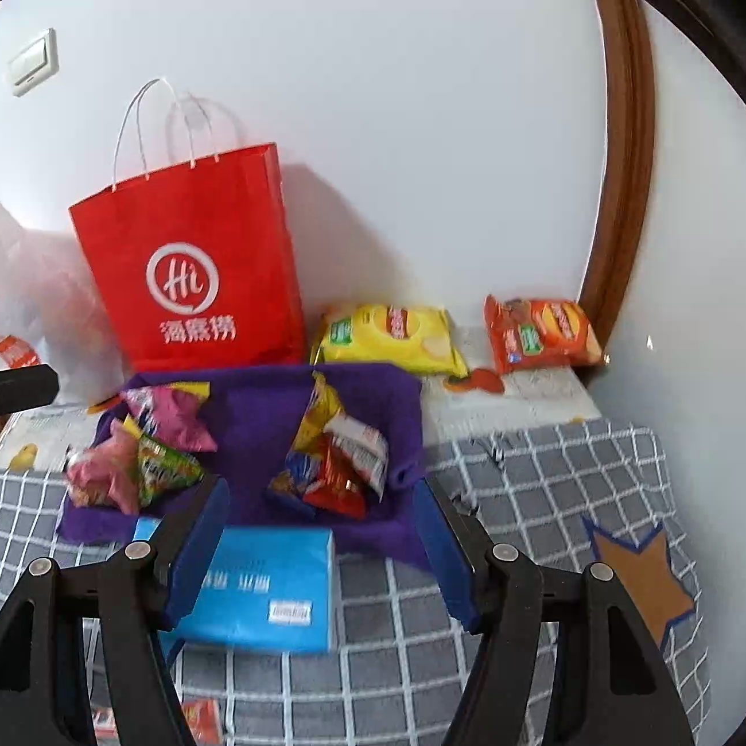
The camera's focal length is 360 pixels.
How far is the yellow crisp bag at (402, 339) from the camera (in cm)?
44.7
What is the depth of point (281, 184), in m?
0.371
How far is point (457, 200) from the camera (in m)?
0.379
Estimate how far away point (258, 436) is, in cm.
36.9
